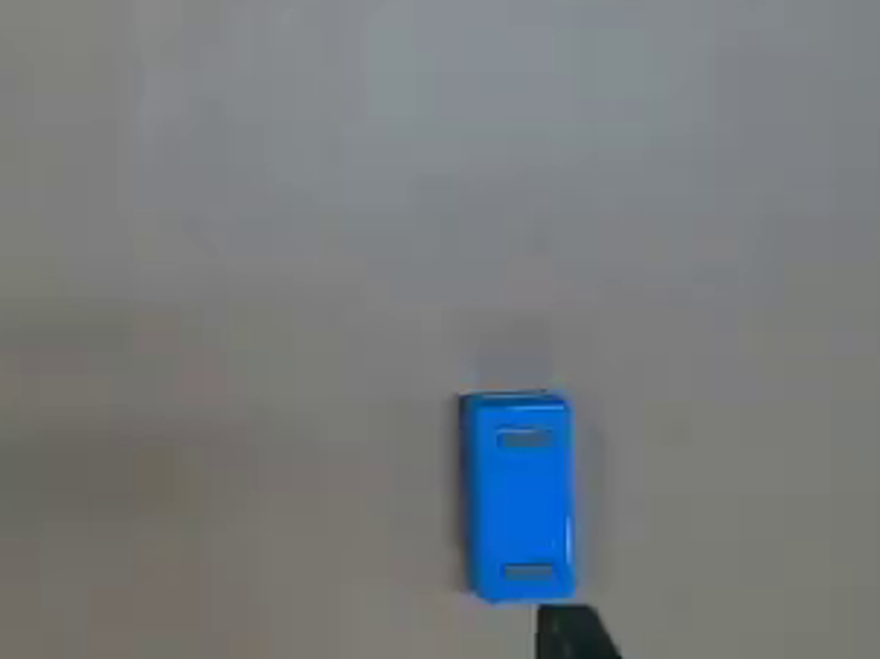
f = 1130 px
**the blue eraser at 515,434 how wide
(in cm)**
5.6 cm.

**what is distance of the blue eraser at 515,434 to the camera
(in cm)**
59.8 cm.

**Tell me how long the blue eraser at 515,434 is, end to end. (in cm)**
11.2 cm.

